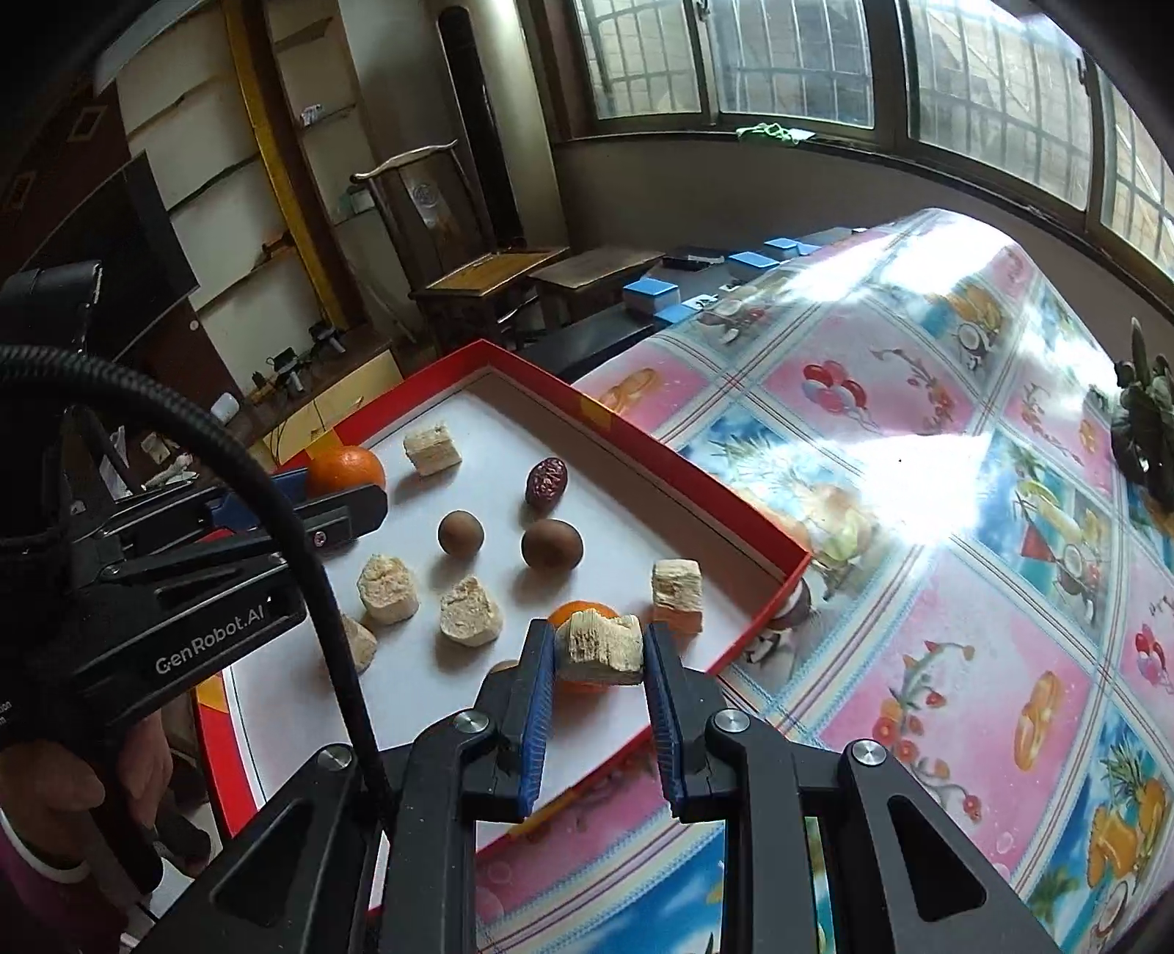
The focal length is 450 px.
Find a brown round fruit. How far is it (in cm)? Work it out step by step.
Position in the image: (552, 544)
Endpoints: (521, 545), (582, 545)
Size in pixels = 582 − 521 = 61 px
Physical size ≈ 2.6 cm
Distance = focal length × physical size ÷ size in pixels = 450 × 2.6 ÷ 61 = 19.2 cm
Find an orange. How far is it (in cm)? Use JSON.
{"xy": [340, 468], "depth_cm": 15.9}
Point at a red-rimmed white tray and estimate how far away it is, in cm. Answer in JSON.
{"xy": [637, 501], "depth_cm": 22.2}
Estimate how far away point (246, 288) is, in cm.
123.6
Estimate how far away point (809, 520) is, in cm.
20.9
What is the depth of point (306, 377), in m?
1.421
